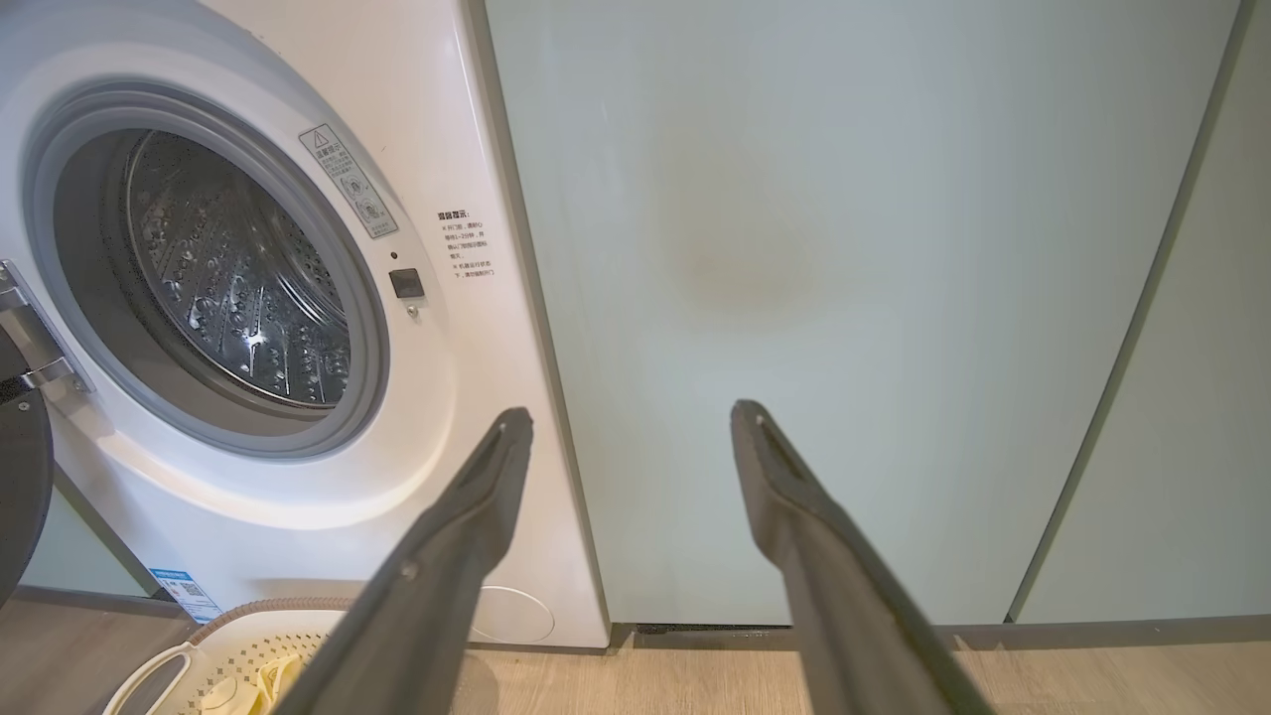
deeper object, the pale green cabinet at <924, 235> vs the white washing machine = white washing machine
